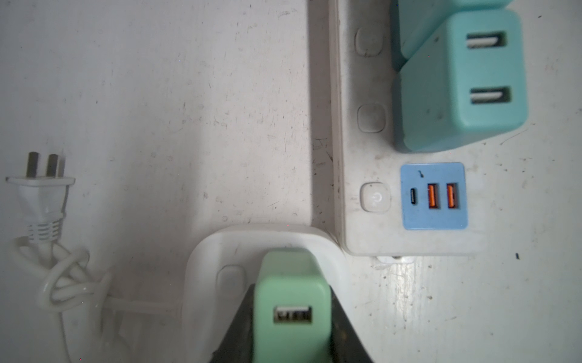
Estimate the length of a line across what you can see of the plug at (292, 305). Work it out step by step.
Physical span ≈ 2.7 cm
Edge pixels: (252, 305), (331, 305)
Apparent span = 331 - 252 = 79 px
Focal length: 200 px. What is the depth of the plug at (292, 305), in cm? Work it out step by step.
Distance from the camera = focal length · physical span / apparent span = 200 · 2.7 / 79 = 6.8 cm
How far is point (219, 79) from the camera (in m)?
0.155
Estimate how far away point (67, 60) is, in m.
0.165
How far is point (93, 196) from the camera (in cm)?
15.8
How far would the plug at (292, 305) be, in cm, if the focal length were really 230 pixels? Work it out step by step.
Distance from the camera = focal length · physical span / apparent span = 230 · 2.7 / 79 = 7.9 cm
